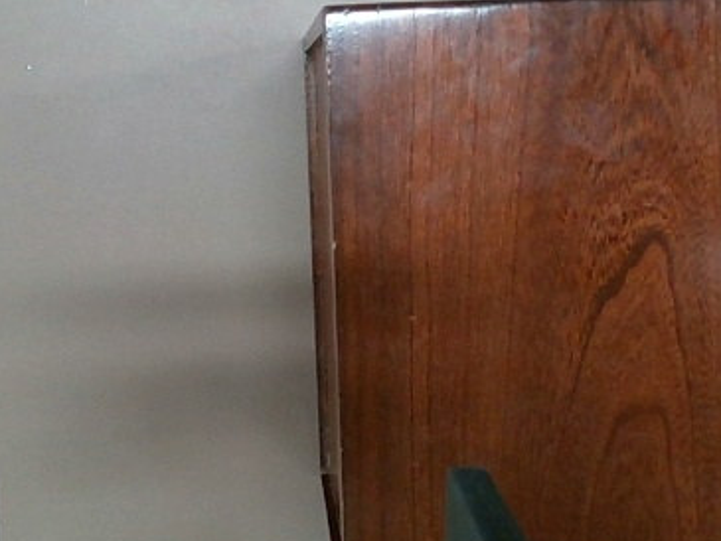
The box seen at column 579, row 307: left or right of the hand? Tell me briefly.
Right, as far as I can tell.
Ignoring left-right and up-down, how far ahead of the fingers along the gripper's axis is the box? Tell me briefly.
Around 21 centimetres to go.
